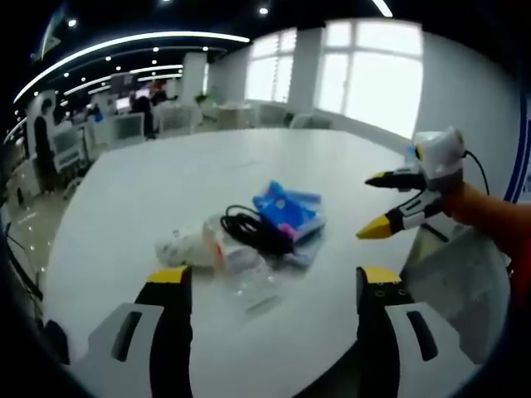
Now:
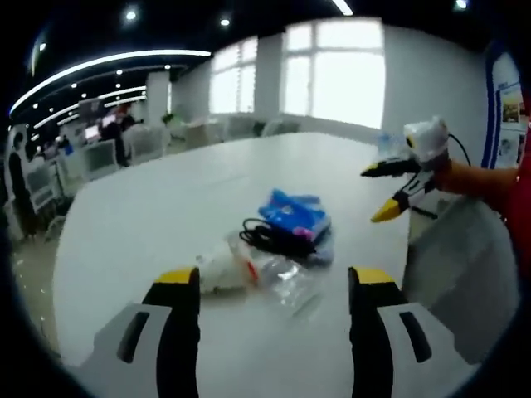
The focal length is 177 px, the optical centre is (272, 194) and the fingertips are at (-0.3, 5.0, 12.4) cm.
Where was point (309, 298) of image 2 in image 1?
[271, 297]
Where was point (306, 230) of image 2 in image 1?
[290, 228]
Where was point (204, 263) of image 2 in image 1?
[178, 237]
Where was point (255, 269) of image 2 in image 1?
[223, 253]
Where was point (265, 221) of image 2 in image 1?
[255, 211]
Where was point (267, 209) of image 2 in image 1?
[261, 199]
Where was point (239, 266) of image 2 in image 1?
[208, 247]
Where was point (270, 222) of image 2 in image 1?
[260, 213]
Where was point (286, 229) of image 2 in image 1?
[273, 223]
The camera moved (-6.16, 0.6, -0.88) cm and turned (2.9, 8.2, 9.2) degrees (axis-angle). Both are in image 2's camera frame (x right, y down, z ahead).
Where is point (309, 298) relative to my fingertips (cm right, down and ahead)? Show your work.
Match in image 1: (271, 297)
Lens distortion: too large to triangulate
Depth ≈ 22.0 cm
Right of the camera ≈ 5.4 cm
Down from the camera ≈ 15.1 cm
Offset = (right, down, depth) - fingertips = (5.4, 15.1, 22.0) - (-0.3, 5.0, 12.4) = (5.7, 10.1, 9.6) cm
If I closed now, would that point be between the fingertips? no
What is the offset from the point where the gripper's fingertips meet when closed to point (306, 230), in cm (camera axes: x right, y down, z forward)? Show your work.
Match in image 1: (290, 228)
Lens distortion: small
With the camera's turn undone = (290, 228) rotated by (-2.9, -8.2, -9.2) degrees = (271, 236)
Parallax in x = 271 - 306 = -35 px
Pixels from centre = 271 - 272 = -1 px
Depth = (focal length * move right - pixels from centre * move ahead) / parallax = (177 * (-6.16) - (-1) * (-0.88)) / (-35) = (-1090.32 - 0.88) / (-35) = -1091.2 / (-35) = 31.2 cm
Right of the camera ≈ 6.2 cm
Down from the camera ≈ 6.7 cm
Offset = (right, down, depth) - fingertips = (6.2, 6.7, 31.2) - (-0.3, 5.0, 12.4) = (6.5, 1.7, 18.8) cm
If I closed now, would that point be between the fingertips? no
